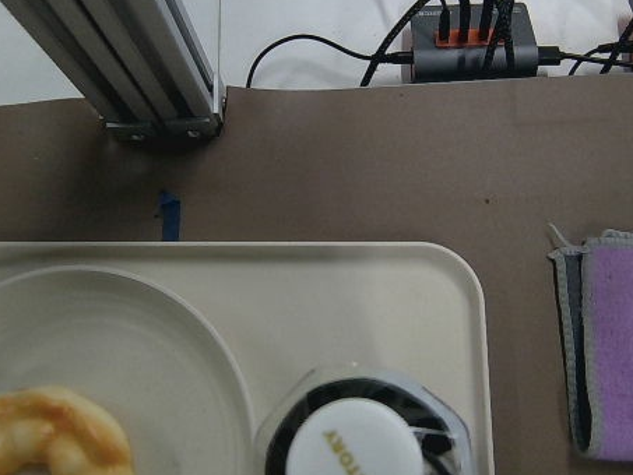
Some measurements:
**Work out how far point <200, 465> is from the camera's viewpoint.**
0.340 meters

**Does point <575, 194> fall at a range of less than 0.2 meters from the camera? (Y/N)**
N

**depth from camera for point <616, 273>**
0.350 meters

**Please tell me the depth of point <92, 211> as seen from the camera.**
0.387 meters

